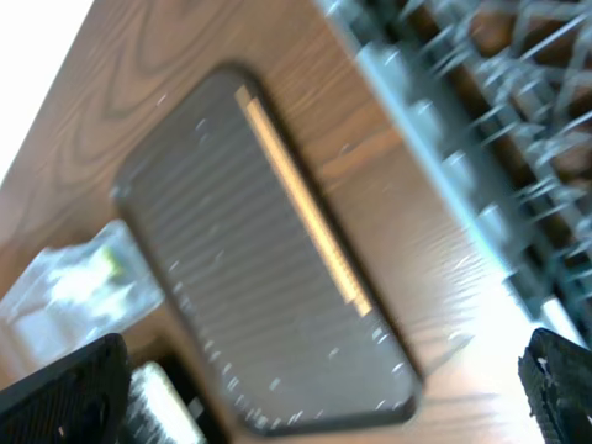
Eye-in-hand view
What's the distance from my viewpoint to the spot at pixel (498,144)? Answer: About 0.287m.
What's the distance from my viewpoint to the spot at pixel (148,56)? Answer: About 0.465m.
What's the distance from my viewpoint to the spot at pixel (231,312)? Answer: About 0.515m.
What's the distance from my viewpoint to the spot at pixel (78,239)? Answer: About 0.674m.
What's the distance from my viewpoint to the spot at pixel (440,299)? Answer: About 0.359m.
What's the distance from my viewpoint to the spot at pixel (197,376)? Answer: About 0.601m.
